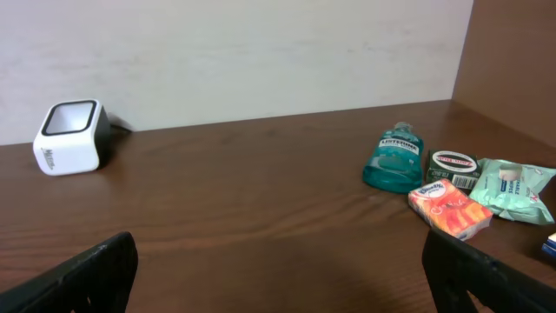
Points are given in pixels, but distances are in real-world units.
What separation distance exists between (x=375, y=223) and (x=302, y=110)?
0.340 m

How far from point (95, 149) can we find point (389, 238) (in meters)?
0.434

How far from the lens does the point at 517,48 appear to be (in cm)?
50.1

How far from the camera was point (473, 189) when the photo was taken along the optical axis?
37.1 cm

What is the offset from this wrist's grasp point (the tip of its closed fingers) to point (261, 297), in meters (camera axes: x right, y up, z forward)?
(-0.013, -0.096, 0.162)

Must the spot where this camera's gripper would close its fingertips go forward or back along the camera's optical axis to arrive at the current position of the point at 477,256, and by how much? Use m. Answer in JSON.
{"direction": "back", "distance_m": 0.022}

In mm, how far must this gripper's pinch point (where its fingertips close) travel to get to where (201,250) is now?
236

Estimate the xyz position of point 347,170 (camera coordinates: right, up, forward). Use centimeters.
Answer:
(10.9, -2.3, 42.6)

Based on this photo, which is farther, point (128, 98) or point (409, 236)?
point (128, 98)

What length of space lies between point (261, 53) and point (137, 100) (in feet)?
0.841

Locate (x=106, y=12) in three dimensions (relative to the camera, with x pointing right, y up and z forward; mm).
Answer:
(-284, 240, 469)

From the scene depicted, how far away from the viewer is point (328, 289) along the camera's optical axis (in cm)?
26.1

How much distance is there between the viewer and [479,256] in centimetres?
7.3

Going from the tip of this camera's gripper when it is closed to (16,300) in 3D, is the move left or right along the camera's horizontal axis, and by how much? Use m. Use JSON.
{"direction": "left", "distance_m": 0.051}

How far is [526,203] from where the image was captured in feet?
1.024

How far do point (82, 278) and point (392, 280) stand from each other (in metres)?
0.269

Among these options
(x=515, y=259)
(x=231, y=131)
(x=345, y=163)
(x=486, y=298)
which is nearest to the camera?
(x=486, y=298)

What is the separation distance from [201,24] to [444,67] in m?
0.528

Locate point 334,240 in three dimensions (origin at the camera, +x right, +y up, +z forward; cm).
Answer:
(6.5, -9.4, 31.2)

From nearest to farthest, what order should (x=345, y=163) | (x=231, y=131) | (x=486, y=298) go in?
(x=486, y=298) < (x=345, y=163) < (x=231, y=131)

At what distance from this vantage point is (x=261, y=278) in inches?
10.78

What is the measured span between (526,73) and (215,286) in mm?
613

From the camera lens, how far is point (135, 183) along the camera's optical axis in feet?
1.366

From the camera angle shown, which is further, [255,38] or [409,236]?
[255,38]

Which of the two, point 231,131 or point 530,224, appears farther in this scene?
point 231,131

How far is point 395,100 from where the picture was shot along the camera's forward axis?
64.4cm

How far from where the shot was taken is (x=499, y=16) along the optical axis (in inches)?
20.66
